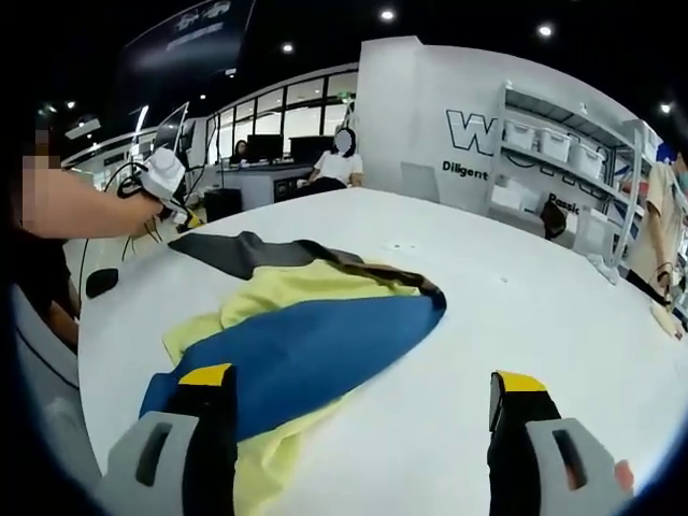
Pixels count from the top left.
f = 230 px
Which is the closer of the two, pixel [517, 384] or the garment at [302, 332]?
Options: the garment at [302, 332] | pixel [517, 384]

pixel [517, 384]

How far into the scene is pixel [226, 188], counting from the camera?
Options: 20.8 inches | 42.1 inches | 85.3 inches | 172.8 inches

85.3 inches

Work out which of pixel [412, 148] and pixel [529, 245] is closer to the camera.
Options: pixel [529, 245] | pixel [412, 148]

pixel [529, 245]

